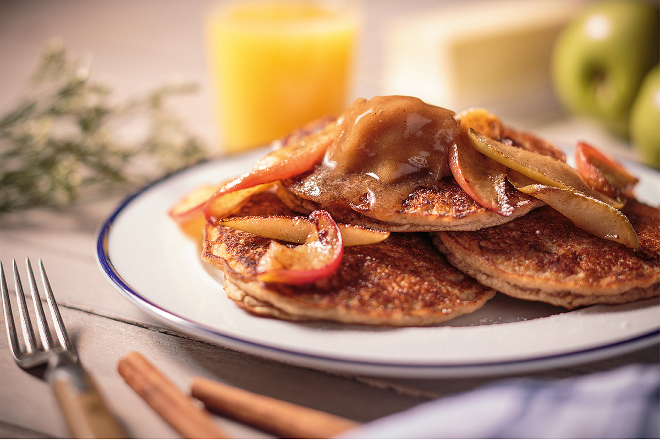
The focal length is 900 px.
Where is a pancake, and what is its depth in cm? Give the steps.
Pixel: (356, 281)
Edge pixels: (202, 256), (489, 297)
Size in the image = √((489 − 202)² + (297 − 256)²) = 290 px
Real size ≈ 10.0 cm
Distance = focal length × real size ÷ size in the image = 900 × 10.0 ÷ 290 = 31.0 cm
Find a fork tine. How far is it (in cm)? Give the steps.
Pixel: (56, 313)
Edge pixels: (39, 258), (76, 357)
Size in the image = √((76 − 39)² + (357 − 258)²) = 106 px
Real size ≈ 3.7 cm
Distance = focal length × real size ÷ size in the image = 900 × 3.7 ÷ 106 = 31.4 cm
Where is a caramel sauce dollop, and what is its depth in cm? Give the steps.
Pixel: (385, 154)
Edge pixels: (314, 194), (453, 113)
Size in the image = √((453 − 314)² + (194 − 113)²) = 161 px
Real size ≈ 6.1 cm
Distance = focal length × real size ÷ size in the image = 900 × 6.1 ÷ 161 = 34.1 cm
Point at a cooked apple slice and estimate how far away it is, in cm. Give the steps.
Pixel: (300, 229)
Edge pixels: (218, 221), (386, 237)
Size in the image = √((386 − 218)² + (237 − 221)²) = 169 px
Real size ≈ 6.1 cm
Distance = focal length × real size ÷ size in the image = 900 × 6.1 ÷ 169 = 32.5 cm
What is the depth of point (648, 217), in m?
0.354
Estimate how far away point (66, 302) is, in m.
0.351
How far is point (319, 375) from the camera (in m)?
0.304
